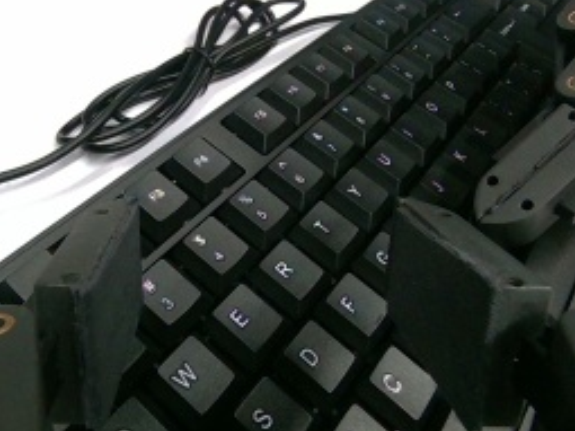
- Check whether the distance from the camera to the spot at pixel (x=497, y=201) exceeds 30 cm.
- no
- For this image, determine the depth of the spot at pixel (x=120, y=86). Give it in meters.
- 0.179 m
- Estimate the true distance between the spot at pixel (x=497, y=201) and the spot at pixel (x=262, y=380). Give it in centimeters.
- 8.6 cm
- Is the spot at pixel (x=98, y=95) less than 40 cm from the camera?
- yes
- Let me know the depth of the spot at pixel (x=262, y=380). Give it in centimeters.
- 11.5 cm
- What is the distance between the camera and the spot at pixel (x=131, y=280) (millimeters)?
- 87 mm
